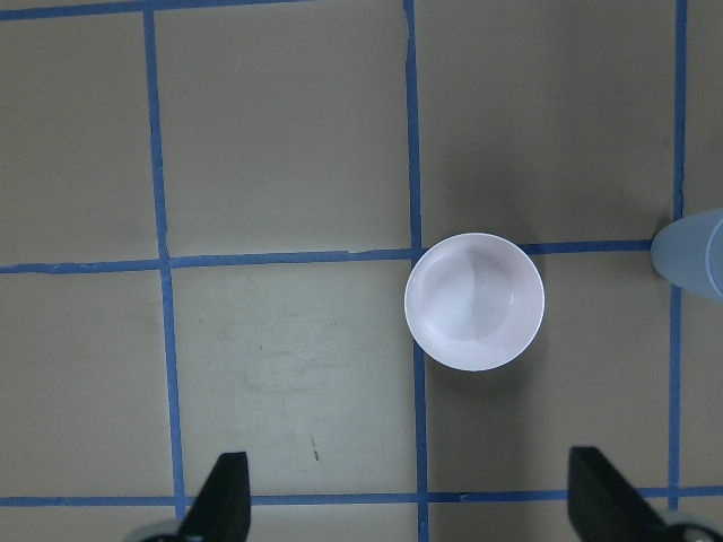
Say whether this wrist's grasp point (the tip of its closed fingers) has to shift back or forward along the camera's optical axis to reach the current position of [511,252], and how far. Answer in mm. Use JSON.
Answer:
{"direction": "forward", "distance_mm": 292}

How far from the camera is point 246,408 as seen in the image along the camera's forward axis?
50.9 cm

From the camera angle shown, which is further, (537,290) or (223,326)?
(223,326)

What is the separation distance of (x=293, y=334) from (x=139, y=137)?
0.236m

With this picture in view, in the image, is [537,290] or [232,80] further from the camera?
[232,80]

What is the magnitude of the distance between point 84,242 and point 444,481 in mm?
417

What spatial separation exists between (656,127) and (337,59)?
0.971 feet

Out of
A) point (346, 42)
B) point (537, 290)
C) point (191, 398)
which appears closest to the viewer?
point (537, 290)

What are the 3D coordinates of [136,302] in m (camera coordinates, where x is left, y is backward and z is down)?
(0.222, -0.505, 0.031)

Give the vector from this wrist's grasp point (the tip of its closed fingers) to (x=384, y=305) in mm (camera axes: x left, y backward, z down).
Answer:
(-5, -334, -25)

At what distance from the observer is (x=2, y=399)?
0.518 metres

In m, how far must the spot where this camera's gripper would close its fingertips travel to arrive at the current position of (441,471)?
0.376

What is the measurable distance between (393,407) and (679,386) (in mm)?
269

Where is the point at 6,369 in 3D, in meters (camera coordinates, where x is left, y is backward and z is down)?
(0.357, -0.516, 0.099)

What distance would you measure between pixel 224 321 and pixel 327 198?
15.4cm

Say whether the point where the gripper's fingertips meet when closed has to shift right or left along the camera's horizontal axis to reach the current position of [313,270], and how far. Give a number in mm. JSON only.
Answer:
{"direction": "left", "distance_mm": 62}

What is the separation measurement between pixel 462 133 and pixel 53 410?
48.0 cm

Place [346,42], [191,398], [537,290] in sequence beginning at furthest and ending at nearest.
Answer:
[191,398] → [346,42] → [537,290]

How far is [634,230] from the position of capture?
47.9cm

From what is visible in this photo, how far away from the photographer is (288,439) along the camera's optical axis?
510 mm

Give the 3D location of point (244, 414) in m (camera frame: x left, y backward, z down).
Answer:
(0.119, -0.509, 0.141)

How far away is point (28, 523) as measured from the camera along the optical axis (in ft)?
1.732

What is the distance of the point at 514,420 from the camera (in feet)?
1.635

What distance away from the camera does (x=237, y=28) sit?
48.0cm

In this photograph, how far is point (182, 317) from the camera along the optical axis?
50.4cm

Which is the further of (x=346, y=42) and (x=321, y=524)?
(x=321, y=524)

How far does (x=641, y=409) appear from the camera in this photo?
0.492m
